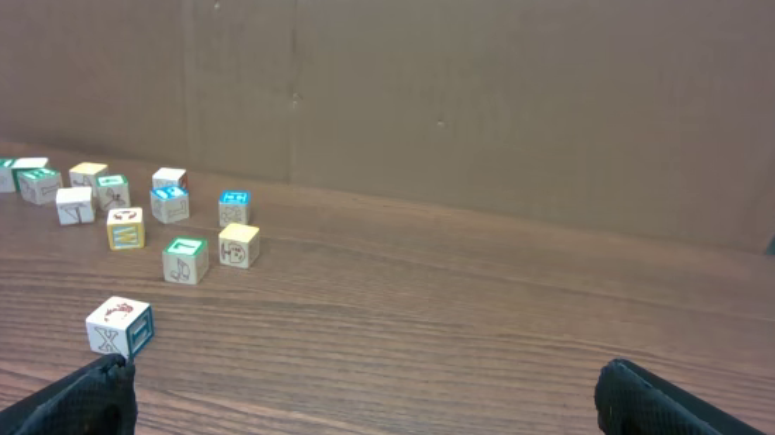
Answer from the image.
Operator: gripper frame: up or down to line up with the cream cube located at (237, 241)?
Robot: Down.
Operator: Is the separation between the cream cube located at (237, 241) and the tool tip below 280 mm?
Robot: No.
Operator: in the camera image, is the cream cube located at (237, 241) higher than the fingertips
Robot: Yes.
